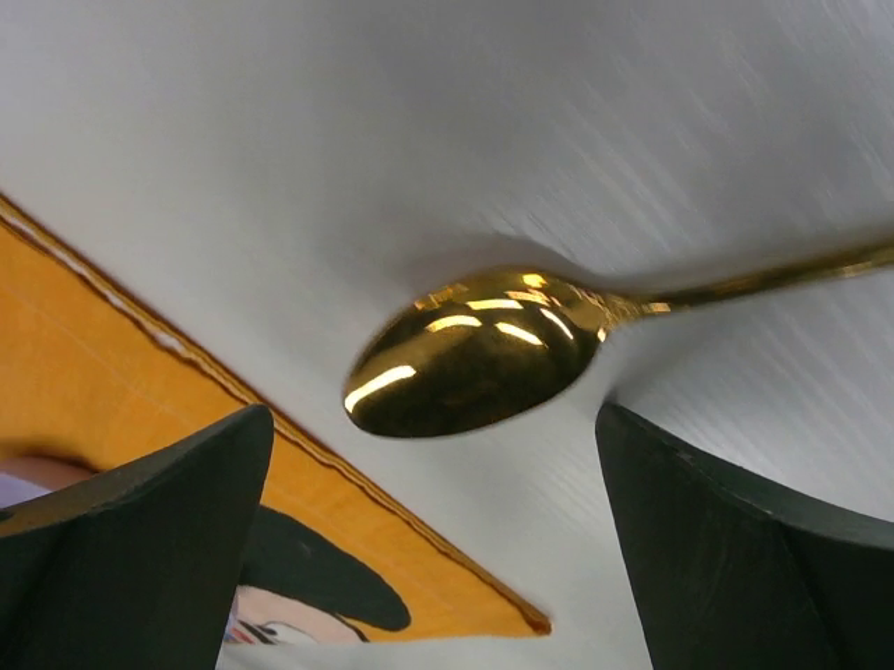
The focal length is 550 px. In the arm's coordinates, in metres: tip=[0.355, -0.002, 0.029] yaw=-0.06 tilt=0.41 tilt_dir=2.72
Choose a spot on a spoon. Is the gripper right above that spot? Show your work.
Spoon: pixel (492, 345)
Going straight down, the gripper lands at: (433, 413)
Error right in the image ≈ 0.015 m
Error up in the image ≈ 0.031 m
Image right, in the arm's axes = (cos(yaw), sin(yaw)) = (cos(-0.06), sin(-0.06)) = (0.998, -0.060)
Image up, in the arm's axes = (-sin(yaw), cos(yaw)) = (0.060, 0.998)
Move = error right · image right + error up · image up = 0.015 · (0.998, -0.060) + 0.031 · (0.060, 0.998) = (0.017, 0.030) m
New position = tip + move = (0.355, -0.002) + (0.017, 0.030) = (0.372, 0.028) m
Length of the move = √(0.017² + 0.030²) = 0.034 m
Lined up (within 0.02 m)? 0.034 ≥ 0.02, so no
